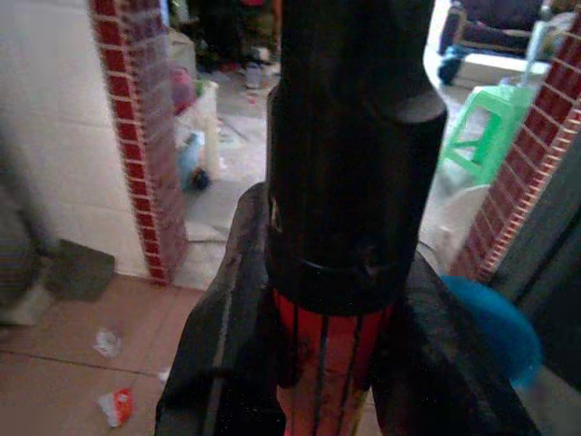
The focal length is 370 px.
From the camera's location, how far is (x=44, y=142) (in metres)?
0.820

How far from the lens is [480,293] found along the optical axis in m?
0.812

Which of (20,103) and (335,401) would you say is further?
(20,103)

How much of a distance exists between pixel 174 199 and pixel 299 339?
0.972m

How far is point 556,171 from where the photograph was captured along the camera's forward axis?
2.385 ft

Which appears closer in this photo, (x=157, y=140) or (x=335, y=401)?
(x=335, y=401)

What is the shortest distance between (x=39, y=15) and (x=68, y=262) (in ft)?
1.937

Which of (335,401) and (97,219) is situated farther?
(97,219)

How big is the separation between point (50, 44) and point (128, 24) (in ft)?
0.543

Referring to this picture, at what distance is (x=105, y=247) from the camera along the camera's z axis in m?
0.987

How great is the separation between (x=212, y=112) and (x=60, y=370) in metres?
0.891

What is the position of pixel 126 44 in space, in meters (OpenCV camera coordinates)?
(-0.297, -0.307, 0.659)

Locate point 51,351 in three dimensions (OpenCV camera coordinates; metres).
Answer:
(-0.560, 0.312, 0.855)

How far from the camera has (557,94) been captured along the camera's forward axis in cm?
71.9

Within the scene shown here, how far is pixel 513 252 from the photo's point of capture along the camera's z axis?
2.777 ft

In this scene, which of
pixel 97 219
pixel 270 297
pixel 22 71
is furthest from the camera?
pixel 97 219

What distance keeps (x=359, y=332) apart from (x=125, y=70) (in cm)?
75.9

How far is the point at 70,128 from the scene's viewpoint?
0.787 m

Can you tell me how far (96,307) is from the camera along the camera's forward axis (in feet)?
3.110

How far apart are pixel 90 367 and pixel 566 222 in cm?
109.0

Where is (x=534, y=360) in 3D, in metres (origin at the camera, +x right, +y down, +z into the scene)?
(0.452, 0.269, 0.690)

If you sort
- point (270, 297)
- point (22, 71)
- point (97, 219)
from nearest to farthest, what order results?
point (270, 297) < point (22, 71) < point (97, 219)

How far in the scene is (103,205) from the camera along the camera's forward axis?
0.899 m
